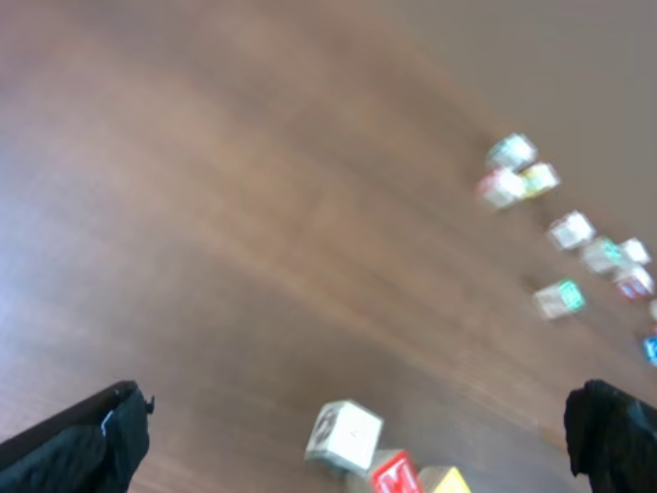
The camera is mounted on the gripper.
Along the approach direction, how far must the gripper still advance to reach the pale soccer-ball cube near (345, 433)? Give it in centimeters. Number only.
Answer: 11.2
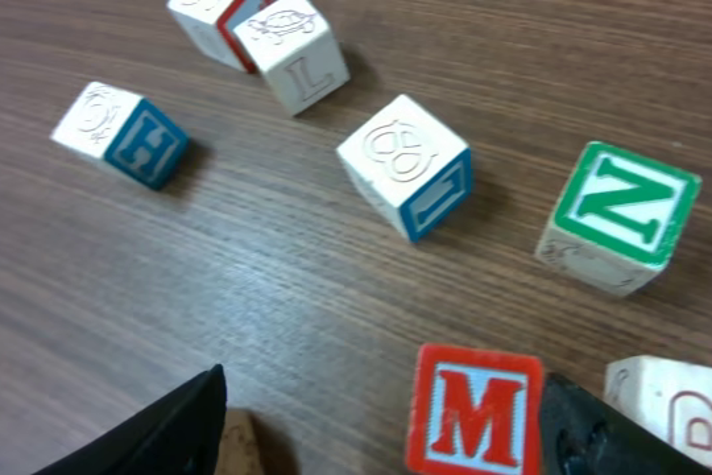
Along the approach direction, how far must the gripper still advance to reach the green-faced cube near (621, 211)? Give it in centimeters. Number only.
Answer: 3.3
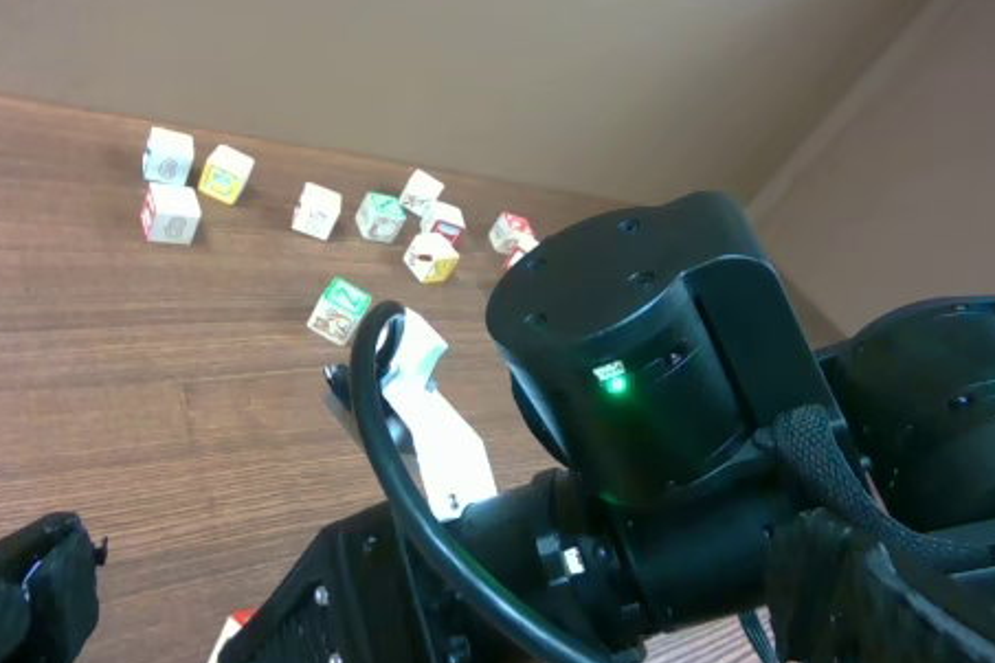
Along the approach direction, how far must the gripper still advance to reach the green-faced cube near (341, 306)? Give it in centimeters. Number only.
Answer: 36.1
